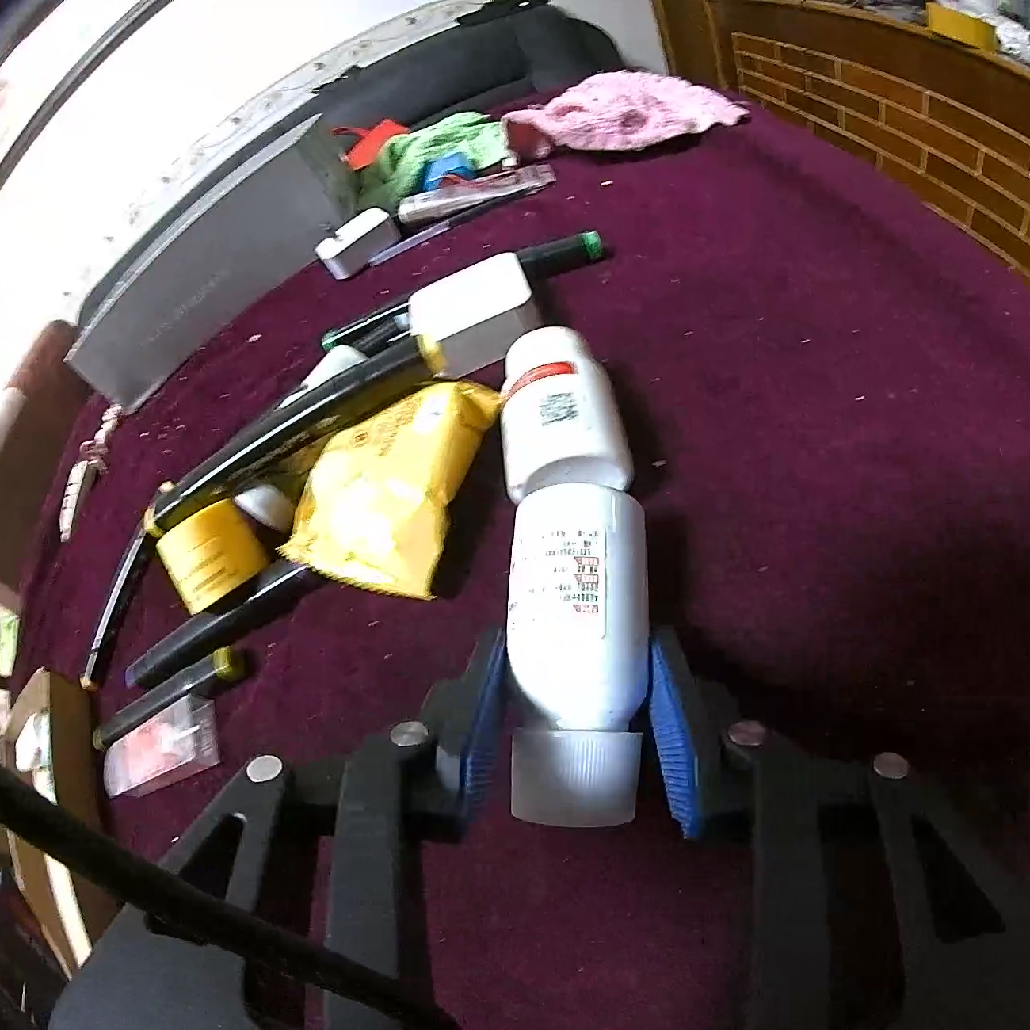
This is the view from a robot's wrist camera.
What is the depth value of the white bottle at pixel (578, 627)?
A: 23.2 cm
B: 15.6 cm
C: 34.5 cm
D: 10.5 cm
Answer: D
How much is the width of the white bottle at pixel (578, 627)?
A: 3.2 cm
B: 1.9 cm
C: 1.2 cm
Answer: A
